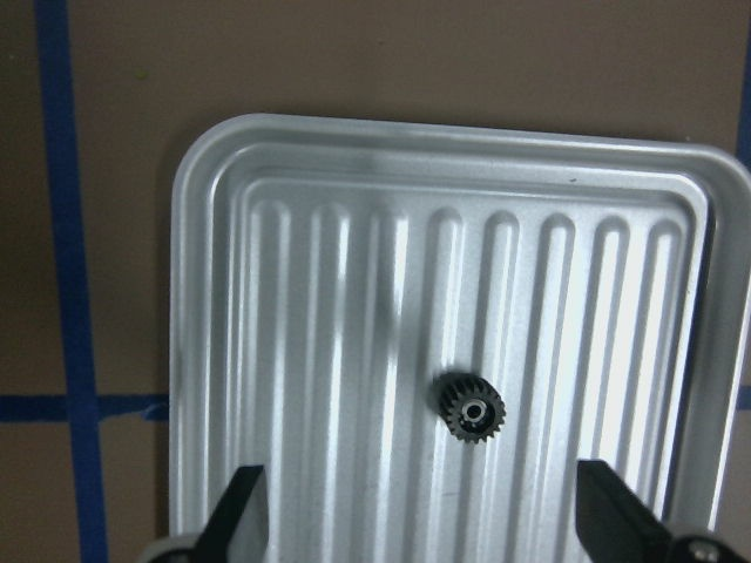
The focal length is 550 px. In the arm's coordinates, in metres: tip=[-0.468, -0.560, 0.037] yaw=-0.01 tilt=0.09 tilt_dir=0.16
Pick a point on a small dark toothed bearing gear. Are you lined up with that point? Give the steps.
Small dark toothed bearing gear: pixel (473, 409)
Where the gripper would land: (400, 426)
Gap right in the picture ≈ 0.026 m
Gap up in the picture ≈ 0.006 m
Picture right, in the arm's axes = (cos(yaw), sin(yaw)) = (cos(-0.01), sin(-0.01)) = (1.000, -0.010)
Picture up, in the arm's axes = (-sin(yaw), cos(yaw)) = (0.010, 1.000)
Move = gap right × picture right + gap up × picture up = 0.026 × (1.000, -0.010) + 0.006 × (0.010, 1.000) = (0.026, 0.006) m
New position = tip + move = (-0.468, -0.560) + (0.026, 0.006) = (-0.442, -0.554) m
Length of the move = √(0.026² + 0.006²) = 0.027 m
Lined up (within 0.02 m)? 0.027 ≥ 0.02, so no
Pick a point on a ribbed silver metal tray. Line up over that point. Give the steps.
Ribbed silver metal tray: pixel (358, 258)
Where the gripper would land: (400, 426)
Gap right in the picture ≈ -0.014 m
Gap up in the picture ≈ 0.063 m
Picture right, in the arm's axes = (cos(yaw), sin(yaw)) = (cos(-0.01), sin(-0.01)) = (1.000, -0.010)
Picture up, in the arm's axes = (-sin(yaw), cos(yaw)) = (0.010, 1.000)
Move = gap right × picture right + gap up × picture up = -0.014 × (1.000, -0.010) + 0.063 × (0.010, 1.000) = (-0.013, 0.063) m
New position = tip + move = (-0.468, -0.560) + (-0.013, 0.063) = (-0.481, -0.497) m
Length of the move = √((-0.013)² + 0.063²) = 0.064 m
Lined up already (within 0.02 m)? 0.064 ≥ 0.02, so no
